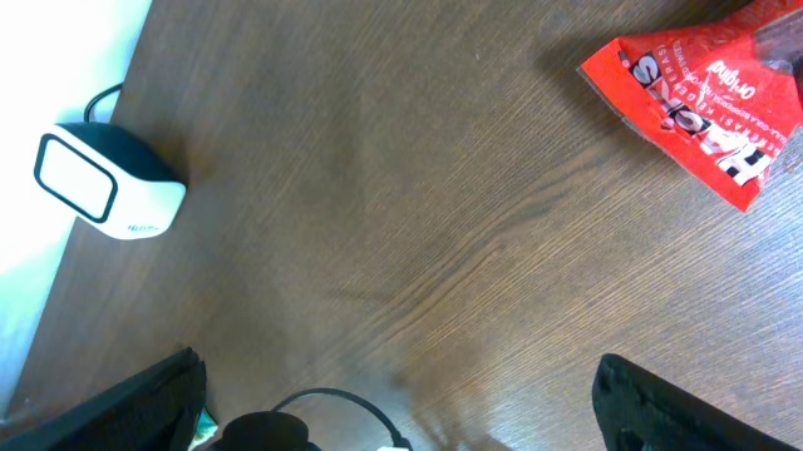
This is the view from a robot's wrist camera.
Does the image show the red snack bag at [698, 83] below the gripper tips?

No.

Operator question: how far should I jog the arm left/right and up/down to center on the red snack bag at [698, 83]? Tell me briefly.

You'd go 15.4 cm right and 5.1 cm up.

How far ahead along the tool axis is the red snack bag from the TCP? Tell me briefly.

14.9 cm or so.

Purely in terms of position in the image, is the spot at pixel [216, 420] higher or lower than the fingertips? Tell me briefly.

In the image, the spot at pixel [216, 420] appears lower than the fingertips.

